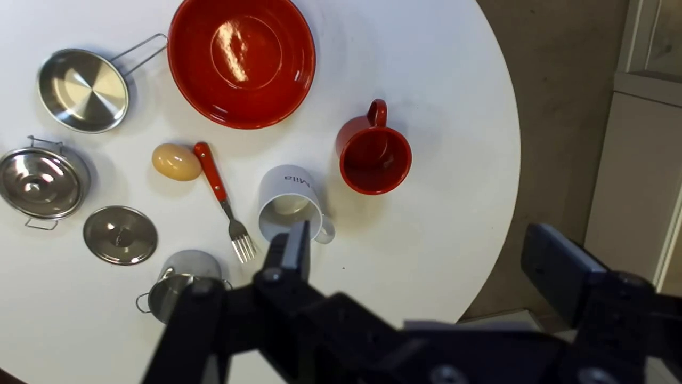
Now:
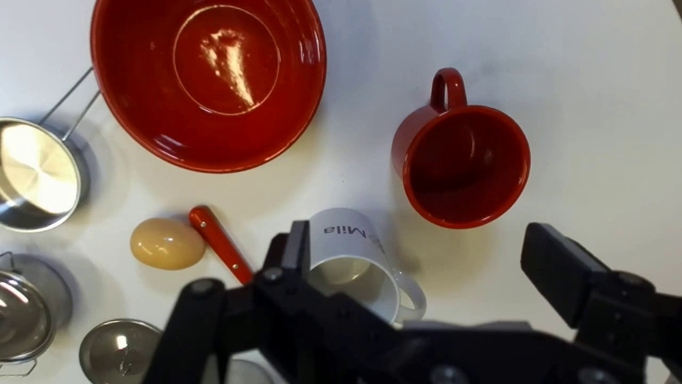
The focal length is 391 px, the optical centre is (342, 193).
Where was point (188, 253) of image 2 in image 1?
[189, 171]
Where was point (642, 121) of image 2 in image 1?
[484, 156]
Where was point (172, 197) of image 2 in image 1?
[184, 131]
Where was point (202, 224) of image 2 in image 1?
[202, 154]
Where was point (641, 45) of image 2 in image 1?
[492, 113]
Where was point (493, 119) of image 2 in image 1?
[397, 138]
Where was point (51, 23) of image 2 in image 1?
out of view
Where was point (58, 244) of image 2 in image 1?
[90, 144]
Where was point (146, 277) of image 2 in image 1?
[150, 181]
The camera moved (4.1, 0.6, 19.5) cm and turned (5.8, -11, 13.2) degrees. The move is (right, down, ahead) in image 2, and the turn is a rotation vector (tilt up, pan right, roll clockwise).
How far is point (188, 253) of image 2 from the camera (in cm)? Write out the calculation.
In image 1: (189, 171)
Lens distortion: small
Corrected for the turn = (189, 171) rotated by (-5.8, 11, -13.2) degrees = (273, 236)
Shift in x = 273 - 188 = 85 px
Pixels from centre = 273 - 342 = -69 px
Depth = (focal length × move right - pixels from centre × move ahead) / shift = (391 × 4.1 - (-69) × 19.5) / 85 = (1603.1 - (-1345.5)) / 85 = 2948.6 / 85 = 34.7 cm
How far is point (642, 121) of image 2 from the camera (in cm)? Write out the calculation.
In image 1: (484, 156)
Lens distortion: small
Corrected for the turn = (484, 156) rotated by (-5.8, 11, -13.2) degrees = (565, 151)
Shift in x = 565 - 642 = -77 px
Pixels from centre = 565 - 342 = 223 px
Depth = (focal length × move right - pixels from centre × move ahead) / shift = (391 × 4.1 - 223 × 19.5) / (-77) = (1603.1 - 4348.5) / (-77) = -2745.4 / (-77) = 35.7 cm
